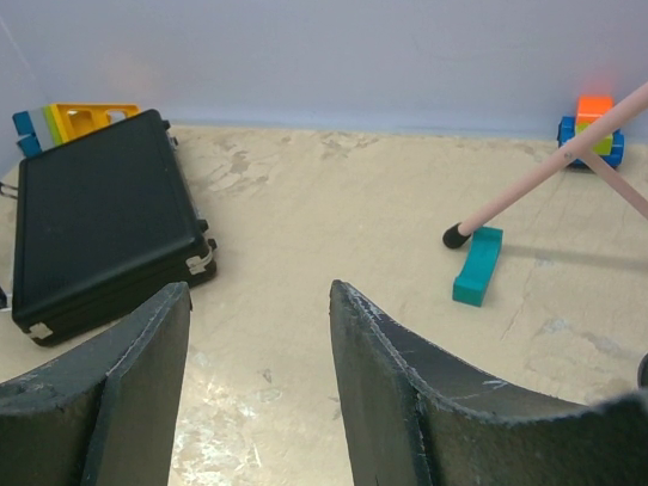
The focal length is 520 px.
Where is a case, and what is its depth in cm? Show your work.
Pixel: (111, 241)
Edge pixels: (14, 261), (188, 192)
Size in pixels = √((188 - 14)² + (261 - 192)²) = 187 px
True size ≈ 20.4 cm
Depth = focal length · true size / size in pixels = 520 · 20.4 / 187 = 56.7 cm
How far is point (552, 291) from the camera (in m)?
0.449
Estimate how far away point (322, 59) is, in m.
0.661
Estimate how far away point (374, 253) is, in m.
0.528
